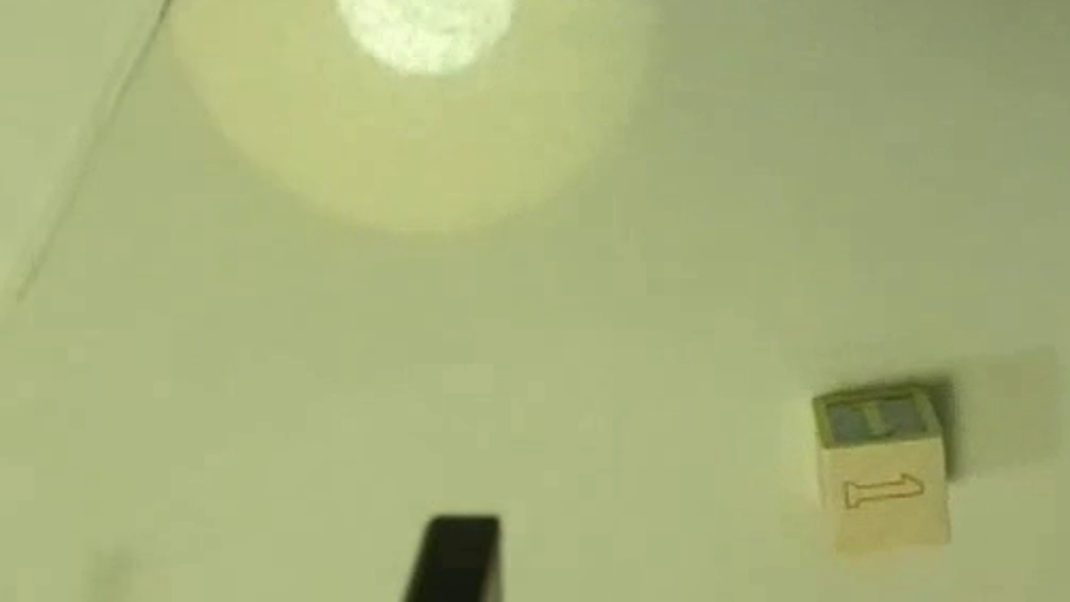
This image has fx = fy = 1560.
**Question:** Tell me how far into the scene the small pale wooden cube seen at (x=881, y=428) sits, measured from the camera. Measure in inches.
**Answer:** Looks like 15.0 inches.

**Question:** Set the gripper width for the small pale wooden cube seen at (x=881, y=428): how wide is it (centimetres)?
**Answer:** Maybe 3.0 centimetres.

